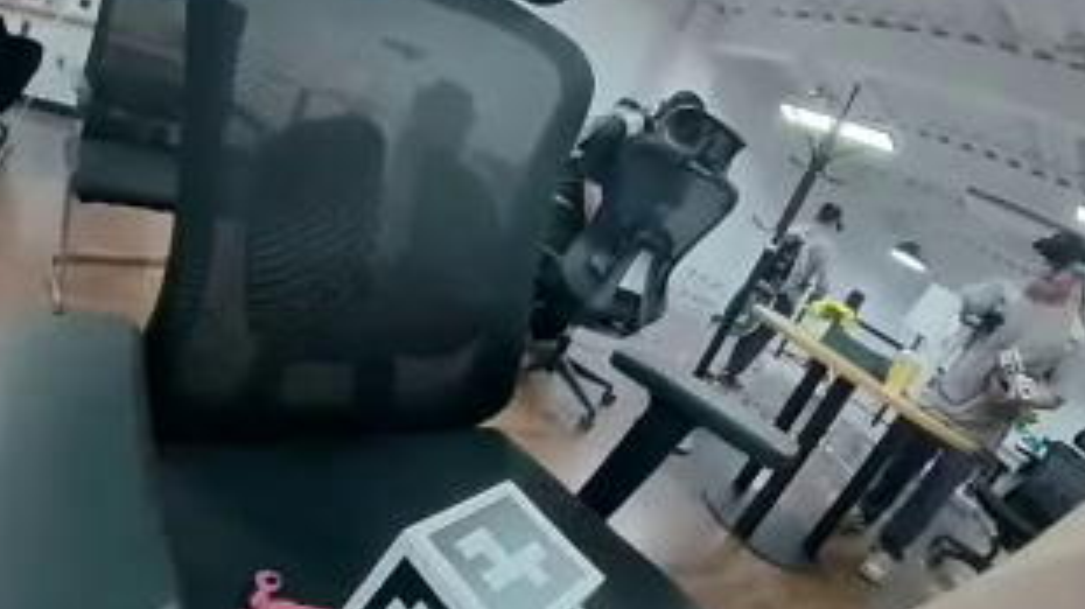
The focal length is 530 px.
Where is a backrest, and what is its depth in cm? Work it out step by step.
Pixel: (663, 204)
Endpoints: (580, 321), (691, 155)
Span in pixels = √((691 − 580)² + (321 − 155)²) = 200 px
Real span ≈ 62.4 cm
Distance = focal length × real span ÷ span in pixels = 530 × 62.4 ÷ 200 = 165.4 cm
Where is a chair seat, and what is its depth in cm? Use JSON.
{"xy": [313, 509], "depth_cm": 45.2}
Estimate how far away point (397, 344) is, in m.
0.559
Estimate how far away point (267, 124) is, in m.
0.398
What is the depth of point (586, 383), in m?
2.252
